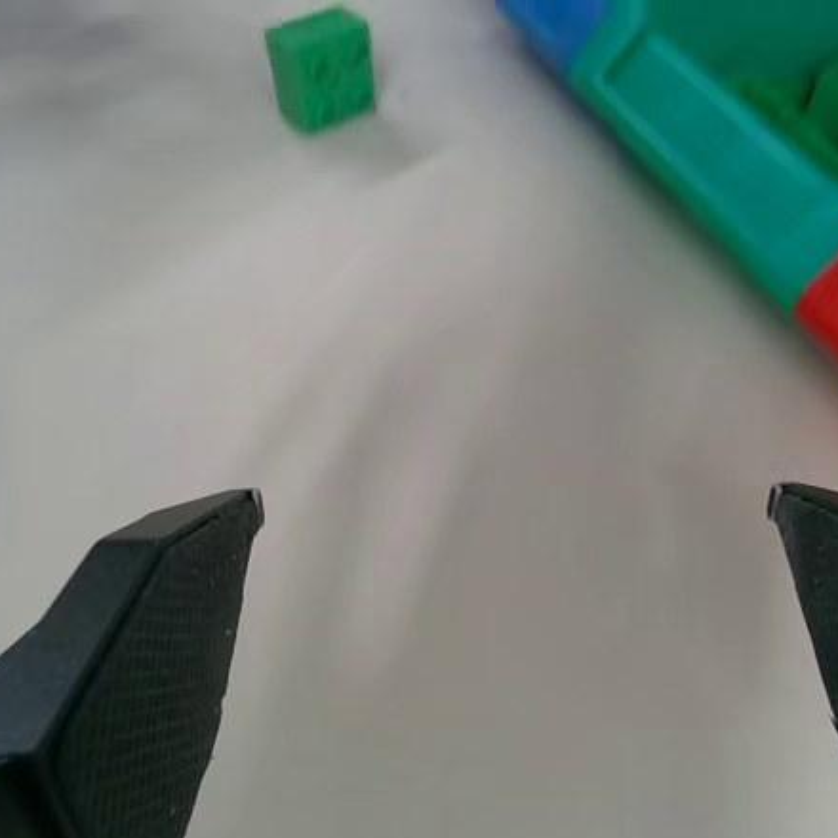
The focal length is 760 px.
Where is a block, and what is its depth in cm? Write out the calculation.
Location: (322, 69)
Edge pixels: (274, 82), (372, 57)
Size in the image = √((372 - 274)² + (82 - 57)²) = 101 px
Physical size ≈ 3.5 cm
Distance from the camera = focal length · physical size / size in the image = 760 · 3.5 / 101 = 26.3 cm
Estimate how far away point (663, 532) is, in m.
0.18
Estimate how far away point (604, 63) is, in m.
0.23
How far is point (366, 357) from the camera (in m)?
0.21
